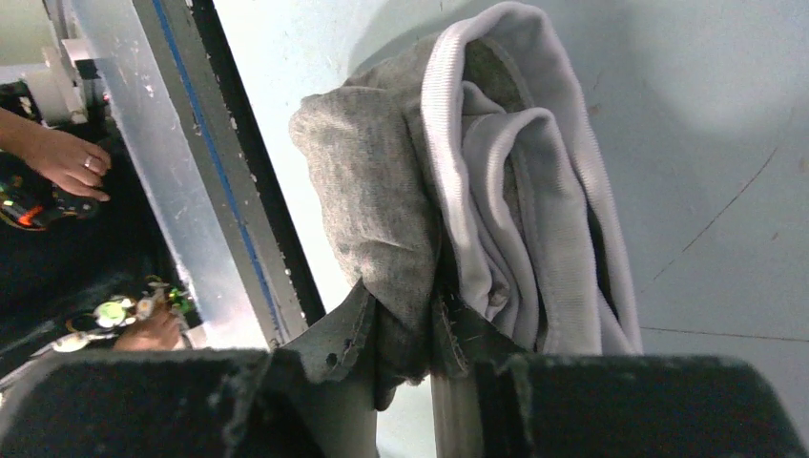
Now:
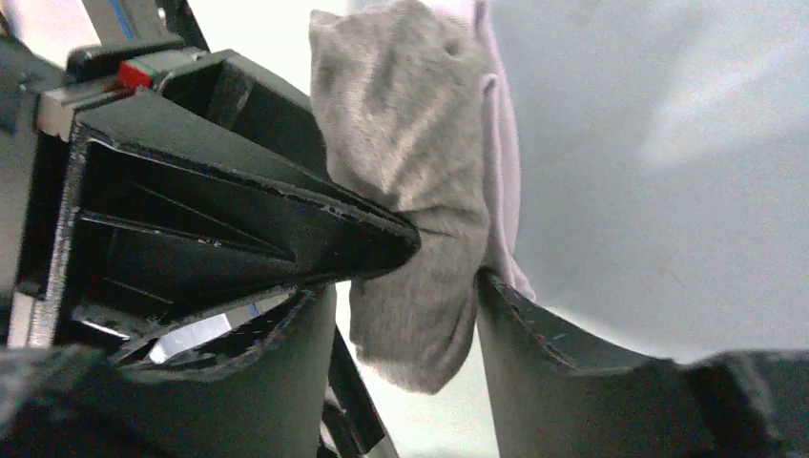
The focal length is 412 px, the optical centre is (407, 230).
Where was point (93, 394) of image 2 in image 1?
on the gripper
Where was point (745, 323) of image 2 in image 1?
out of view
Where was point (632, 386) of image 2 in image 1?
on the gripper
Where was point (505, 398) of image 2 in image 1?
on the gripper
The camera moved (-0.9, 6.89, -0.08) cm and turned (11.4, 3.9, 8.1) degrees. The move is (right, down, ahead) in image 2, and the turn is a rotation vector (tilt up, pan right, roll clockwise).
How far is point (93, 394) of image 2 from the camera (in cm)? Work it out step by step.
Match in image 1: it moves with the camera, so can't triangulate
Depth ≈ 3.8 cm
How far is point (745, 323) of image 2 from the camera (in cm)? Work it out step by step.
Match in image 1: out of view, so can't triangulate
Depth ≈ 10.4 cm
